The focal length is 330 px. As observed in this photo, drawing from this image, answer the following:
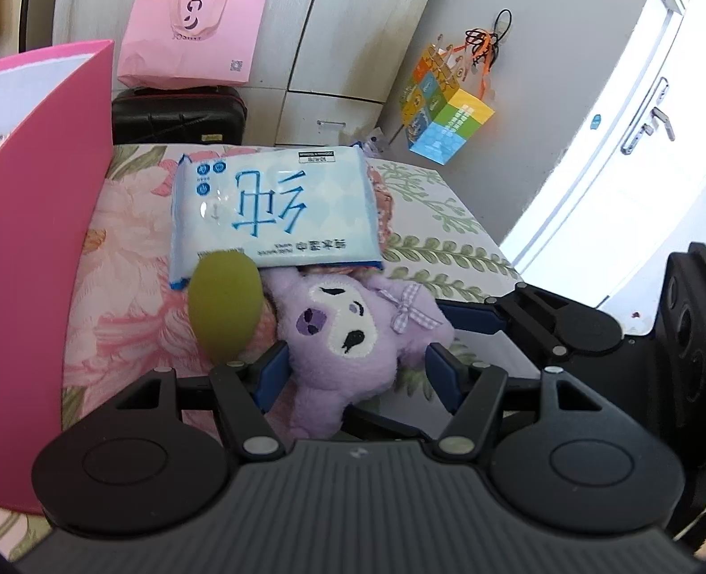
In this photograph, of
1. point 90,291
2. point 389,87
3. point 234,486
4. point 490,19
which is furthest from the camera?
point 389,87

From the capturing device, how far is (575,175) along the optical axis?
53.9 cm

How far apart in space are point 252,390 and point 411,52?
3.584ft

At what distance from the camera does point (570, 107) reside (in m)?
0.457

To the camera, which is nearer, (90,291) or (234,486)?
(234,486)

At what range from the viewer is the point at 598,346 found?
13.0 centimetres

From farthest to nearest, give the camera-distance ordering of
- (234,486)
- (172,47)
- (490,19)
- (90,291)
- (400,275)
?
(490,19) → (172,47) → (400,275) → (90,291) → (234,486)

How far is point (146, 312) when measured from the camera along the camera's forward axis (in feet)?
0.522

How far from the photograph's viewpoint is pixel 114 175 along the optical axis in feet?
0.696

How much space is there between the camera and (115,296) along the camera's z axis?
15.7 cm

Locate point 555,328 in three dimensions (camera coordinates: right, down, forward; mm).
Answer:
(107, 23, 153)

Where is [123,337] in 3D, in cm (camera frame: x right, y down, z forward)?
(-12.2, 2.8, 14.5)

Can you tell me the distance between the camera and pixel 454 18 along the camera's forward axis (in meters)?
0.673

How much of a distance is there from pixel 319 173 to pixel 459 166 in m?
0.658

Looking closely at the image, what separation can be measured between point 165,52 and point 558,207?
0.916 m

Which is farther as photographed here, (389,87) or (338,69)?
(389,87)

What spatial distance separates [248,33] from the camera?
0.549 metres

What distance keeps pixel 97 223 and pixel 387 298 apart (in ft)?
0.666

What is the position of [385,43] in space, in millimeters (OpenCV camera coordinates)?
(95, -729, 804)

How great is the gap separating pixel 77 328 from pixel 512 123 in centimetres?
75.8

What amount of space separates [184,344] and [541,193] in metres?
0.649

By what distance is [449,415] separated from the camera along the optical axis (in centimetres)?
18.1

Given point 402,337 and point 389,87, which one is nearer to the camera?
point 402,337
